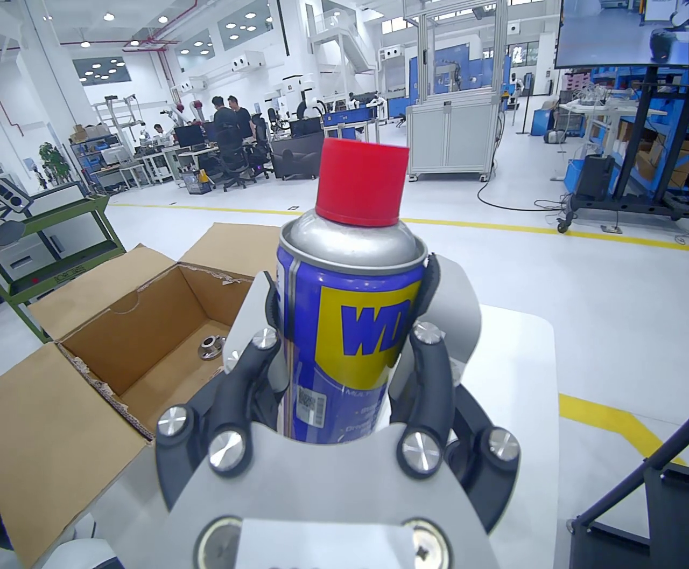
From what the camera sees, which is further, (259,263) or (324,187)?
(259,263)

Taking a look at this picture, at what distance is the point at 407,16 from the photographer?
2.543m

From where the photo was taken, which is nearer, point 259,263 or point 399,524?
point 399,524

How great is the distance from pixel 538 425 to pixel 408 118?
131.69 inches

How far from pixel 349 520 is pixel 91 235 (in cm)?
224.8

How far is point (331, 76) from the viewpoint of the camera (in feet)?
17.309

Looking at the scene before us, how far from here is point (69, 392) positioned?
277 mm

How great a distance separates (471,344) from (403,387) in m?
0.027

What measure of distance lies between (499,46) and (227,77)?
587.7cm

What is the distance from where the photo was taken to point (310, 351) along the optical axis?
101mm

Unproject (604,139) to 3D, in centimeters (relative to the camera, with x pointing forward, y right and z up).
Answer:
(187.4, 222.8, 111.3)

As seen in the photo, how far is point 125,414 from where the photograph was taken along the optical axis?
0.251m

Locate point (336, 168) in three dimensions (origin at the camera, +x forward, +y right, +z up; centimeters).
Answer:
(8.9, 0.1, 3.7)

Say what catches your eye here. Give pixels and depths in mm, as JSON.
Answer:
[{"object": "box", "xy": [81, 420], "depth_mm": 247}, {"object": "flange", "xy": [210, 347], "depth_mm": 496}, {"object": "can", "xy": [353, 243], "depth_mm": 88}]

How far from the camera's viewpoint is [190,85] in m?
5.801

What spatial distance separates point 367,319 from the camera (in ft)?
0.297

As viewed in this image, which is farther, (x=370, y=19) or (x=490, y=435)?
(x=370, y=19)

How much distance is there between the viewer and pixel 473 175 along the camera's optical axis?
10.203 ft
